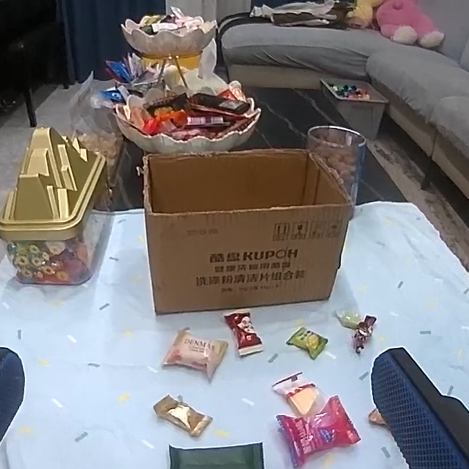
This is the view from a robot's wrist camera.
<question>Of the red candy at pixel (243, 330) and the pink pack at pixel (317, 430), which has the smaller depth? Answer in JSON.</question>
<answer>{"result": "pink pack"}</answer>
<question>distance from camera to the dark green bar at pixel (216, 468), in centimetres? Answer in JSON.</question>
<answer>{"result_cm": 35.8}</answer>
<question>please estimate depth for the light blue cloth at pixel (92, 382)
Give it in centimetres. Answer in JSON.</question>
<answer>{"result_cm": 44.5}</answer>
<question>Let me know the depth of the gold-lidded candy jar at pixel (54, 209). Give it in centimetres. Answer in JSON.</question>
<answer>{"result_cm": 52.0}</answer>
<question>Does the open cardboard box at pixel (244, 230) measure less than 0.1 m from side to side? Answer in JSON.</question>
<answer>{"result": false}</answer>
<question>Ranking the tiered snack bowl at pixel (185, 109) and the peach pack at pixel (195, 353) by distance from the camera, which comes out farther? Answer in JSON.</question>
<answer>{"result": "tiered snack bowl"}</answer>
